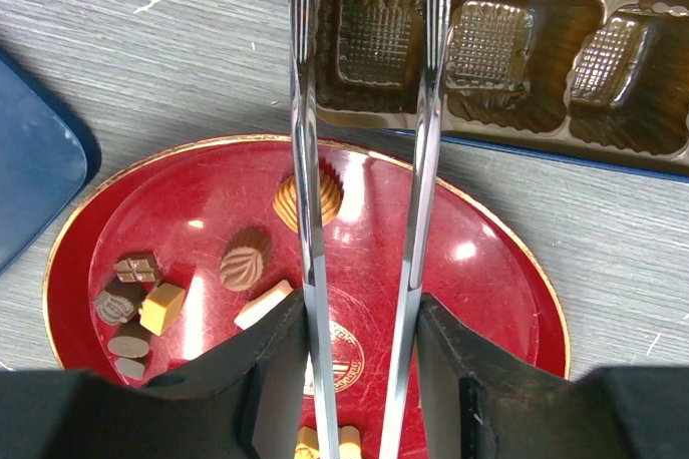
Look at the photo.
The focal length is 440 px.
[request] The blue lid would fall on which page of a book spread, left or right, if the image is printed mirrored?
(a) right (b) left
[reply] (a) right
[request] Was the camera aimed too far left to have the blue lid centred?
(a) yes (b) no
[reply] (b) no
